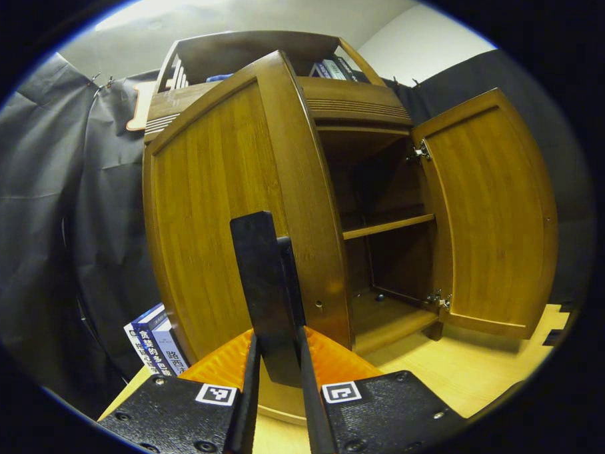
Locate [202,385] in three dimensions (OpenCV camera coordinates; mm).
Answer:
(-37, 72, 54)

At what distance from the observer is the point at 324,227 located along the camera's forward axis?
0.141 metres

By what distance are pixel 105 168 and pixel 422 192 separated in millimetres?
953

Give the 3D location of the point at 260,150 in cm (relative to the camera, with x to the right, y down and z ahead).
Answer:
(-3.4, -7.3, 16.5)

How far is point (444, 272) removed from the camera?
39.3 cm

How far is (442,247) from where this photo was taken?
39.2 cm

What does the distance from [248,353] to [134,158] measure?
0.794m

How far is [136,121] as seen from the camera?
527mm

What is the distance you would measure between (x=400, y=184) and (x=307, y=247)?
1.465 ft

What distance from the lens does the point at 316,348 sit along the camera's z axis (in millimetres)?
103

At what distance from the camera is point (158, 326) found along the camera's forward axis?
0.854ft

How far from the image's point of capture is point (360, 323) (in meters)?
0.512

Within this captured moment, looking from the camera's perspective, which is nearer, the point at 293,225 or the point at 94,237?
the point at 293,225

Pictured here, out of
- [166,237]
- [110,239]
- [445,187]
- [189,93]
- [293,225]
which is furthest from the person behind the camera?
[110,239]

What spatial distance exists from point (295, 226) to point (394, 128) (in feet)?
1.298

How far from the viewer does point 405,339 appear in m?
0.462

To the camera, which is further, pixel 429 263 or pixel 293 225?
pixel 429 263

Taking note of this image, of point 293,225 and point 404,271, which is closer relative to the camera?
point 293,225

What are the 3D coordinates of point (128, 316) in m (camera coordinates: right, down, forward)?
(-0.555, 0.333, 0.461)

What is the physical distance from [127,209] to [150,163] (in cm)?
44.9

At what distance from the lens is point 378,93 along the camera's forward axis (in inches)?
14.98

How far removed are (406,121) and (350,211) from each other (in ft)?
1.266

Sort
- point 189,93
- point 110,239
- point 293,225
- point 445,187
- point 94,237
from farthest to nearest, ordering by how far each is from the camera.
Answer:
point 110,239, point 94,237, point 445,187, point 189,93, point 293,225
